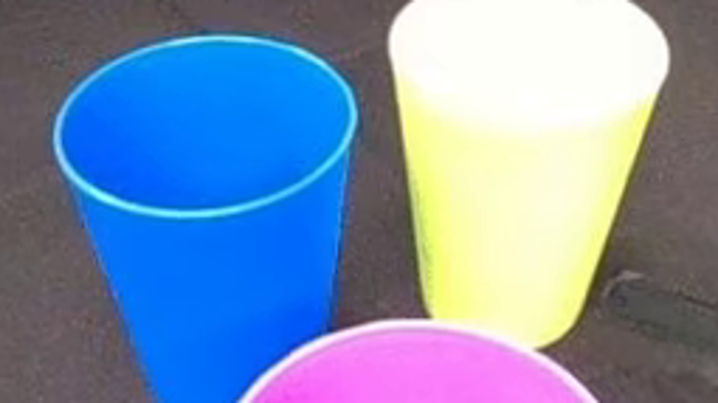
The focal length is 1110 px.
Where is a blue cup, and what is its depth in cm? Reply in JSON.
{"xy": [201, 145], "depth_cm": 27.2}
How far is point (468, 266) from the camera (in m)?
0.27
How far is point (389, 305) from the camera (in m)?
0.31
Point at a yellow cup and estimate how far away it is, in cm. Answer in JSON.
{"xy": [525, 74], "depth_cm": 25.3}
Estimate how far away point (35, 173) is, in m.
0.35
